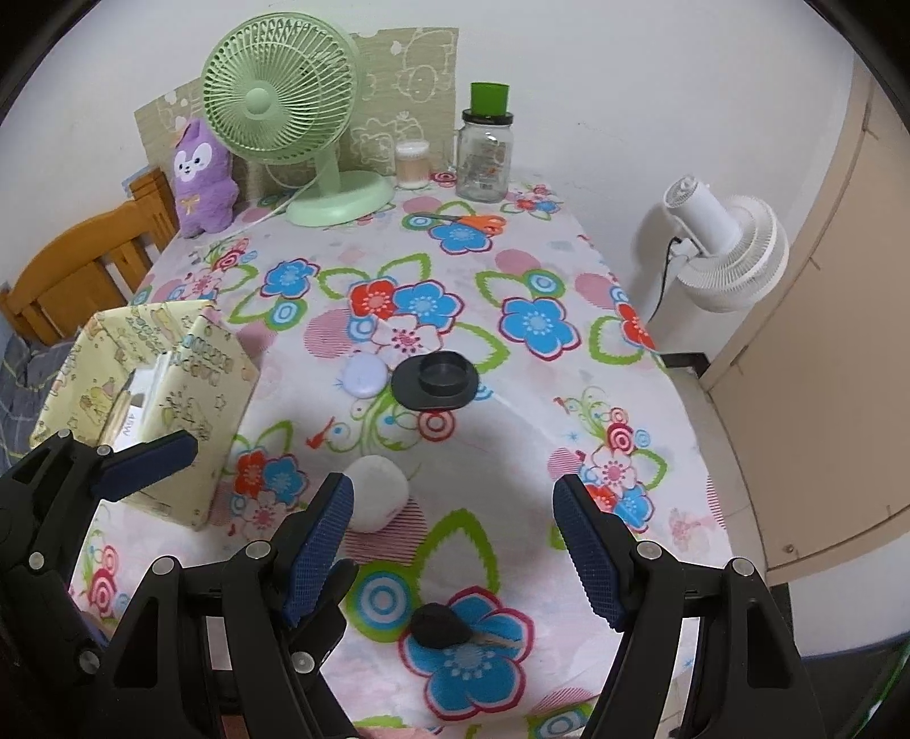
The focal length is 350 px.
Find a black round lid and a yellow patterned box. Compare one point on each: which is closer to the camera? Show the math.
Black round lid: at (435, 378), depth ≈ 27.5 cm
Yellow patterned box: at (188, 364), depth ≈ 18.8 cm
Comparison: 18.8 < 27.5
Answer: yellow patterned box
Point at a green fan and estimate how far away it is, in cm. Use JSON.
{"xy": [285, 108], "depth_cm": 25.5}
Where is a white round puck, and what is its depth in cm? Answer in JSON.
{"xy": [377, 501], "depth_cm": 21.5}
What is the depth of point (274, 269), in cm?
37.9
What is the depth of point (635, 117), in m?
0.446
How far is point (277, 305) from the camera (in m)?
0.340
